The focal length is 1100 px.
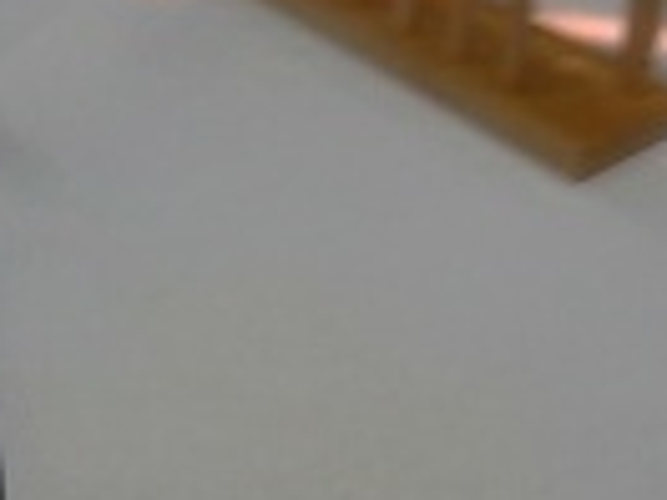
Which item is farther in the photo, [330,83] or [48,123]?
[330,83]

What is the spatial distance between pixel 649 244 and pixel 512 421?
101 mm

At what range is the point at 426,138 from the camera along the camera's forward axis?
0.409m

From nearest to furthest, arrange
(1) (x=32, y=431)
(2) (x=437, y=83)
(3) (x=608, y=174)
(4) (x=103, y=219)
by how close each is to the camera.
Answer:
(1) (x=32, y=431)
(4) (x=103, y=219)
(3) (x=608, y=174)
(2) (x=437, y=83)

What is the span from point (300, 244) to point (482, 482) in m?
0.111

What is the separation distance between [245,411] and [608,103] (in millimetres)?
197

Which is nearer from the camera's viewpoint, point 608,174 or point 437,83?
point 608,174

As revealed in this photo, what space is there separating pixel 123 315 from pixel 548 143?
16.4 centimetres

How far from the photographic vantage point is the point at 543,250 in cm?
35.6

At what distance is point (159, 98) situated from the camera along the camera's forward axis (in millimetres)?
427

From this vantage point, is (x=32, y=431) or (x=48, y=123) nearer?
(x=32, y=431)

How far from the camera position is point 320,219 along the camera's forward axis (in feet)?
1.197

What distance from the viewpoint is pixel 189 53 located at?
458 mm

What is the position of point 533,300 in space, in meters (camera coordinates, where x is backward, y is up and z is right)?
(-0.335, -0.016, 0.062)

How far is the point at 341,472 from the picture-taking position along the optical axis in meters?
0.277

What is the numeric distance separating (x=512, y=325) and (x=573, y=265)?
0.039 m

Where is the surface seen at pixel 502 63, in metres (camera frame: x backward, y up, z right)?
(-0.406, 0.069, 0.063)

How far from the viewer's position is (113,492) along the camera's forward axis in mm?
271

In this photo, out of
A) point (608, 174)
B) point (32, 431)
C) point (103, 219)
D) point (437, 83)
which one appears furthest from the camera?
point (437, 83)

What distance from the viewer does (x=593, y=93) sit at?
412mm

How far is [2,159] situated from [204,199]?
0.074 metres

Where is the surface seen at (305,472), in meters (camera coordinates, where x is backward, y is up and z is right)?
(-0.277, -0.056, -0.006)

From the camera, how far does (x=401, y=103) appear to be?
43.1cm
